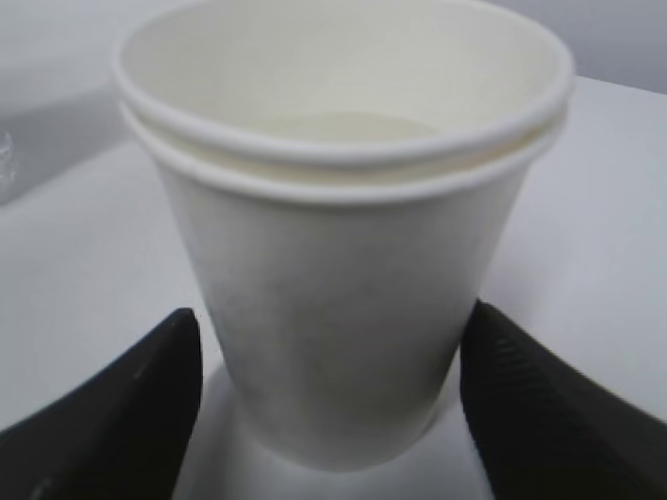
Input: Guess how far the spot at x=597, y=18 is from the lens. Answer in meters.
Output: ~0.317 m
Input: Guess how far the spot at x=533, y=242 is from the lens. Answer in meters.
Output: ~0.186 m
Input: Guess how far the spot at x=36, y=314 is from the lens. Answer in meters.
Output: ~0.159 m
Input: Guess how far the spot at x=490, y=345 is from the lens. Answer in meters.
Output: ~0.101 m
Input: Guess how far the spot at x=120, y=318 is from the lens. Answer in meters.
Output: ~0.158 m
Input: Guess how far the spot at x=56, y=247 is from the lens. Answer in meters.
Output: ~0.186 m
